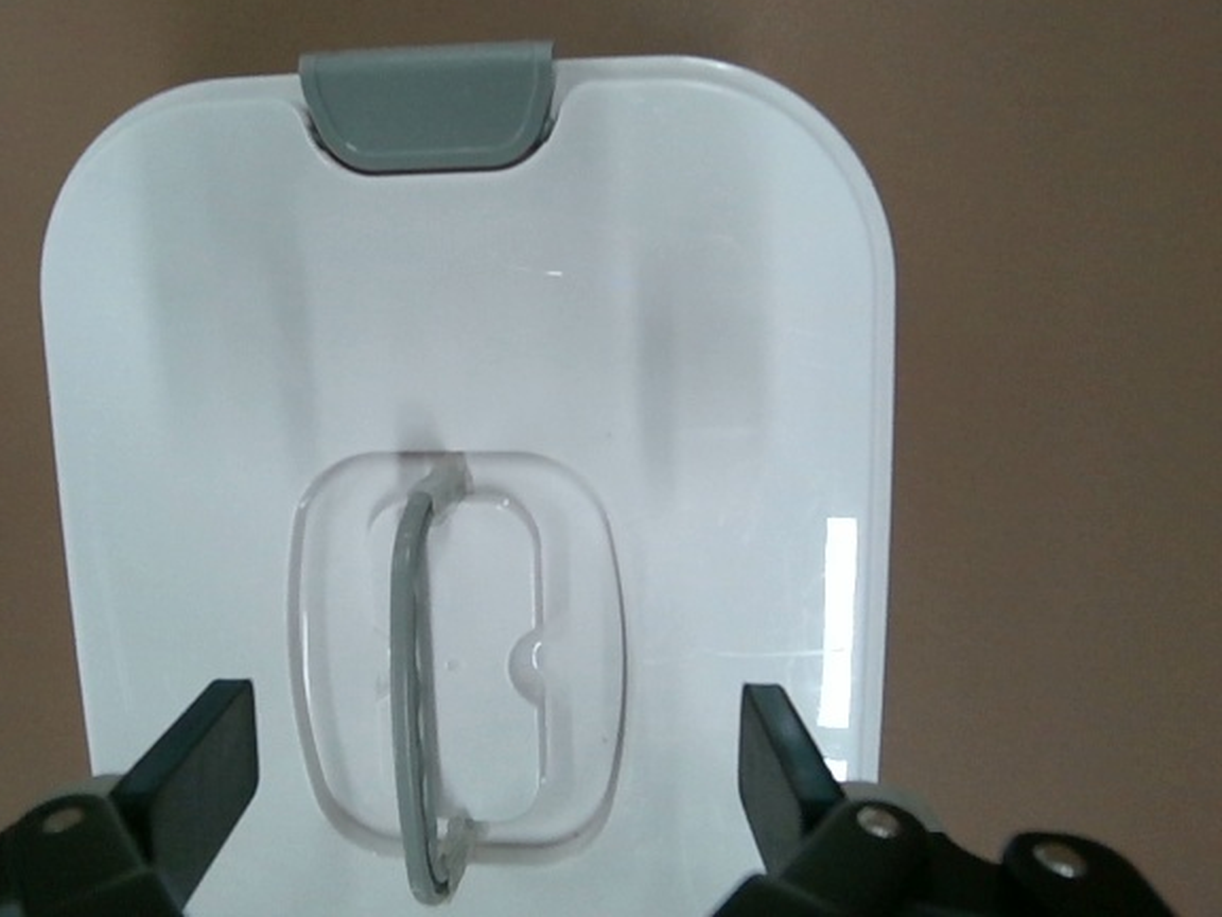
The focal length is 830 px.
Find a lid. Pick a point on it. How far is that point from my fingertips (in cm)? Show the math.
Where the fingertips would meet: at (498, 727), depth: about 16.4 cm
Lid: at (489, 451), depth: about 22.5 cm
Forward = object depth - fingertip depth = 22.5 - 16.4 = 6.1 cm
Right of the fingertips: about -0.6 cm
Down from the fingertips: about -5.3 cm
Straight-line distance = sqrt(forward^2 + right^2 + down^2) = sqrt(6.1^2 + (-0.6)^2 + (-5.3)^2) = 8.1 cm
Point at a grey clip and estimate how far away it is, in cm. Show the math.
Location: (412, 109)
Edges: (312, 114), (549, 103)
Span in pixels = sqrt((549 - 312)^2 + (114 - 103)^2) = 237 px
True span: about 6.0 cm
Depth = focal length * true span / span in pixels = 830 * 6.0 / 237 = 21.0 cm
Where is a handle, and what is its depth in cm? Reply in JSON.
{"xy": [438, 862], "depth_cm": 21.7}
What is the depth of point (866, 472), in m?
0.217
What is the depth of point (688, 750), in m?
0.235
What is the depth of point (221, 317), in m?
0.223
